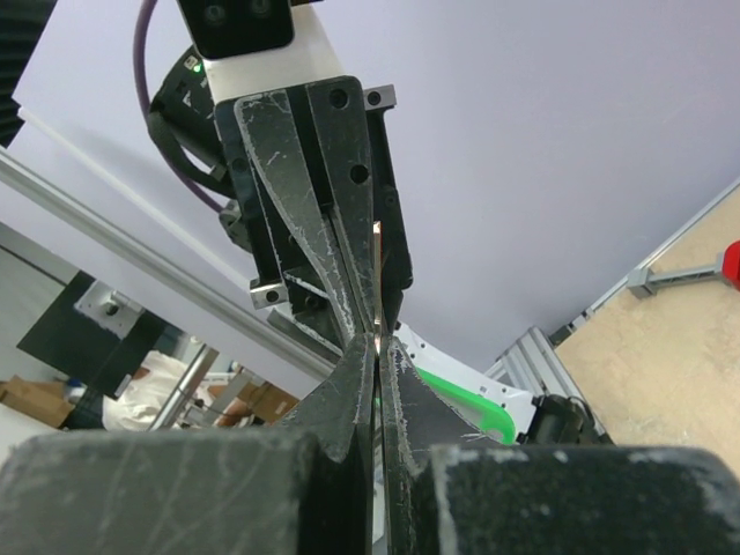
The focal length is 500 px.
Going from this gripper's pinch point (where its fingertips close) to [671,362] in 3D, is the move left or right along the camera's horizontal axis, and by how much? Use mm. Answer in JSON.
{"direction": "right", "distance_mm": 398}

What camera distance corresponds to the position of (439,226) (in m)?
0.837

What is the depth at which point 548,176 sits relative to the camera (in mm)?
784

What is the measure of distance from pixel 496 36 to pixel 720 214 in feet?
1.386

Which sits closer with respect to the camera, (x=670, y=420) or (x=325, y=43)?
(x=325, y=43)

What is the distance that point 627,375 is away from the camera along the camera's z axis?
0.693m

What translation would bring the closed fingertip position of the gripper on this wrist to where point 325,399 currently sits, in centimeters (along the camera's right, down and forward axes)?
(-1.0, -0.6, -5.4)

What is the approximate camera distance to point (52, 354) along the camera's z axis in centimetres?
103.7

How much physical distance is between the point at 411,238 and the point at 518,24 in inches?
13.98

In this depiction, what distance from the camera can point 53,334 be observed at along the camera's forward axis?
1.039 meters

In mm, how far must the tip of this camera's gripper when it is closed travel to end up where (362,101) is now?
116

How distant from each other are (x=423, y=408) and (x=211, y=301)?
0.753 meters

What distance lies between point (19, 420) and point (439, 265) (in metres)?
2.623

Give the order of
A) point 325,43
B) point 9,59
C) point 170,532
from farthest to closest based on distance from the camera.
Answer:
point 9,59 > point 325,43 > point 170,532

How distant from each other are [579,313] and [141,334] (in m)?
0.926

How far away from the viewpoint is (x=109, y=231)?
0.735 metres

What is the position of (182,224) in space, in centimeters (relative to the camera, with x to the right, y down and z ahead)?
(-32.7, -9.1, 88.2)

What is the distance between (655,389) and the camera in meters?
0.648

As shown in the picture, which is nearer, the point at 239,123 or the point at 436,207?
the point at 239,123

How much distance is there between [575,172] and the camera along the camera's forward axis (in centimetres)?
77.9

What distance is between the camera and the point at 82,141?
0.828 meters

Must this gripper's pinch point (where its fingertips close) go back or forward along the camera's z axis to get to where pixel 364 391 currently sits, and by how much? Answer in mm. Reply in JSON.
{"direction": "back", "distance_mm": 50}

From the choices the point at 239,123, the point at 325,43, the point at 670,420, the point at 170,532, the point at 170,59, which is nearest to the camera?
the point at 170,532

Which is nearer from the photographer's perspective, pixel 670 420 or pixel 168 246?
pixel 670 420

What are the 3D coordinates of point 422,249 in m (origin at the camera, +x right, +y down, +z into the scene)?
(0.091, -0.048, 0.862)

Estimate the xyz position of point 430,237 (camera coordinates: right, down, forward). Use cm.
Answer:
(10.3, -6.7, 85.0)

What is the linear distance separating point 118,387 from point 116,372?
0.033 meters
